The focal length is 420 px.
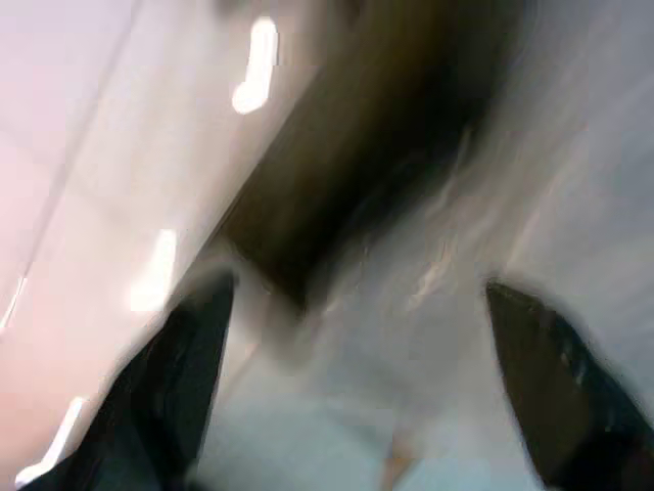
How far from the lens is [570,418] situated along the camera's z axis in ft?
0.236

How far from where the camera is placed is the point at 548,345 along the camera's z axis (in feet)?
0.267

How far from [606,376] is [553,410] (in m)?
0.015

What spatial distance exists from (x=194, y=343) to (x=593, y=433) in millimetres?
72

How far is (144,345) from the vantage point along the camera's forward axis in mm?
75

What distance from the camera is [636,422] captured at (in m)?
0.070

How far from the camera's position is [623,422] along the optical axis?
69 mm

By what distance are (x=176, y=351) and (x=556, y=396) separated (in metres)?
0.070

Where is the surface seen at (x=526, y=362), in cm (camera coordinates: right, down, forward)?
(4.1, 2.5, 8.7)

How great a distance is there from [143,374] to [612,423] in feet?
0.253

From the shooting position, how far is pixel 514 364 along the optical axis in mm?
91

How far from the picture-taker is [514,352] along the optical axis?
92 mm

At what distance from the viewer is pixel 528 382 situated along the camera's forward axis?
0.085 m

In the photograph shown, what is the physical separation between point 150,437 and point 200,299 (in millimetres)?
26

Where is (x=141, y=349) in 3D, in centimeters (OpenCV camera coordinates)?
(-3.3, 1.8, 7.3)

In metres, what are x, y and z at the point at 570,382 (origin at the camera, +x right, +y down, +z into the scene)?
(0.043, 0.025, 0.074)

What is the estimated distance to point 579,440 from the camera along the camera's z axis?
7.0 cm
